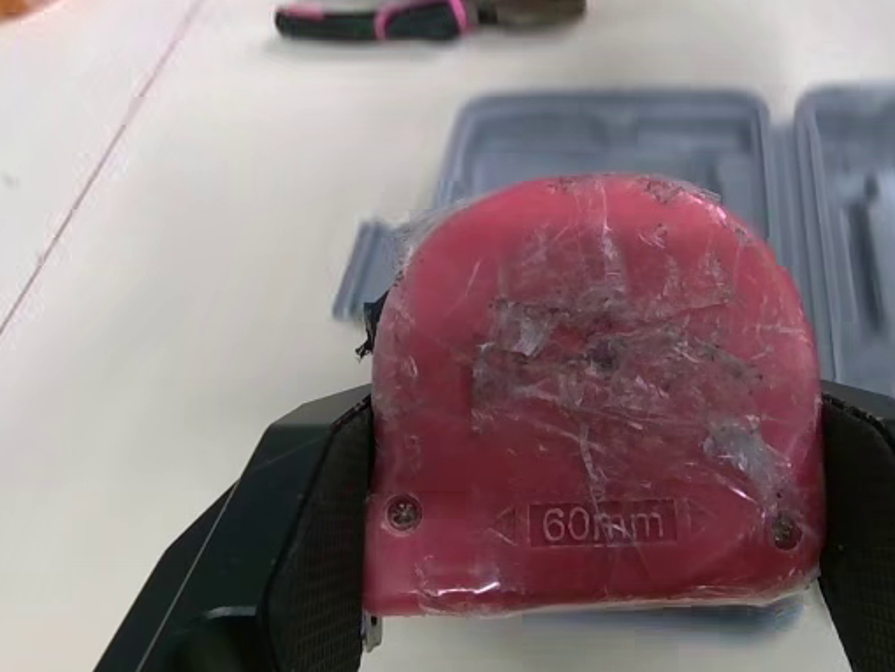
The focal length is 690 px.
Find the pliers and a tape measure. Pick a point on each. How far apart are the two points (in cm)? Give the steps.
Pliers: at (431, 7), depth: about 32.8 cm
Tape measure: at (602, 394), depth: about 8.5 cm
Offset in the image plane: about 17.7 cm
Depth offset = 32.8 - 8.5 = 24.3 cm
Straight-line distance = sqrt(offset in the image plane^2 + depth offset^2) = sqrt(17.7^2 + 24.3^2) = 30.1 cm
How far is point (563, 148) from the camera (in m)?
0.283
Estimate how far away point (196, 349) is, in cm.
26.4
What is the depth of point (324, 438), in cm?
7.9
